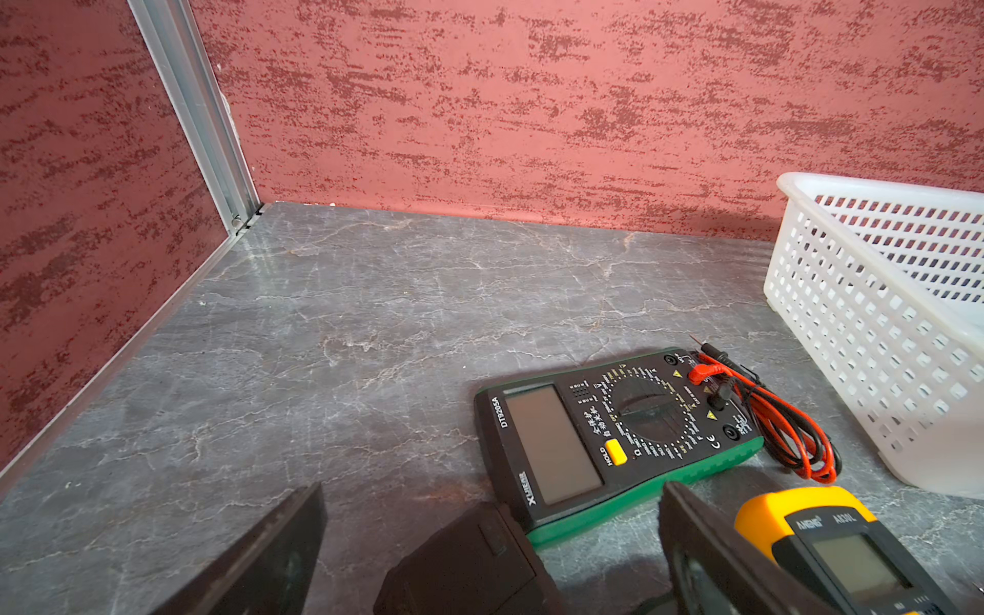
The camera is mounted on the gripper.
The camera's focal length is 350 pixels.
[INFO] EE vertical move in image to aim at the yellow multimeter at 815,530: Down.
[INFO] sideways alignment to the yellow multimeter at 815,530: Right 15.7 cm.
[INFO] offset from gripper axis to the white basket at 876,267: Right 24.3 cm and up 1.0 cm.
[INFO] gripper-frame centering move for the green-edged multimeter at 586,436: Right 5.6 cm and down 6.6 cm.
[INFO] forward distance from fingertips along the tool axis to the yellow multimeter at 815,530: 4.0 cm.
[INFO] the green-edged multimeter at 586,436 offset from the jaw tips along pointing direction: 8.4 cm.
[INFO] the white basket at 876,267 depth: 21.6 cm.
